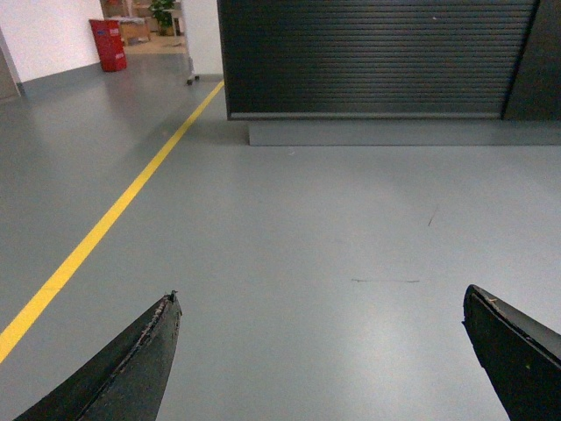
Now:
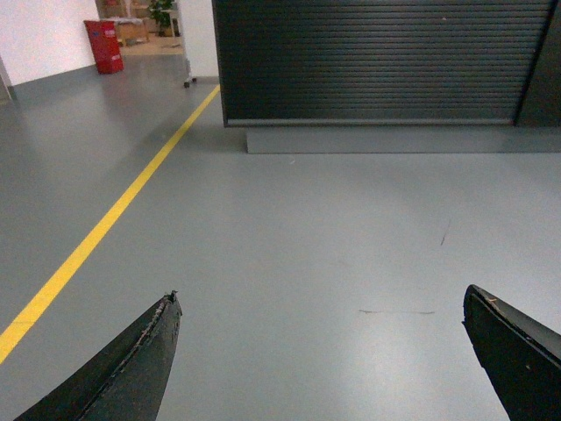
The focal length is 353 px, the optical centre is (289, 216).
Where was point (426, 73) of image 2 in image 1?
[418, 69]
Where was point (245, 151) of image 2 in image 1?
[247, 143]
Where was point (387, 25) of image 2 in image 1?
[381, 24]
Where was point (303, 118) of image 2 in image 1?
[302, 112]
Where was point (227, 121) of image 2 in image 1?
[230, 114]
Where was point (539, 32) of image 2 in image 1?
[523, 30]
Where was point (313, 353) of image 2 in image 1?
[311, 315]
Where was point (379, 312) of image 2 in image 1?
[371, 282]
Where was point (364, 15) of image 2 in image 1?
[359, 14]
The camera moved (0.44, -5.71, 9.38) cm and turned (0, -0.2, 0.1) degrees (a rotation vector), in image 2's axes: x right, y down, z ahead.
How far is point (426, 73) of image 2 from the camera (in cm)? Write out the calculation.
In image 1: (418, 69)
Lens distortion: small
Without the rotation = (418, 69) rotated by (0, 0.2, -0.1) degrees = (419, 69)
Parallax in x = 419 - 426 = -7 px, too small to triangulate
Depth by eye ~ 151.9 cm
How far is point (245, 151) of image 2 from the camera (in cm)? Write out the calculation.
In image 1: (247, 143)
Lens distortion: small
Without the rotation = (247, 143) rotated by (0, 0.2, -0.1) degrees = (248, 143)
Parallax in y = 143 - 151 = -8 px, too small to triangulate
Depth by eye ~ 179.1 cm
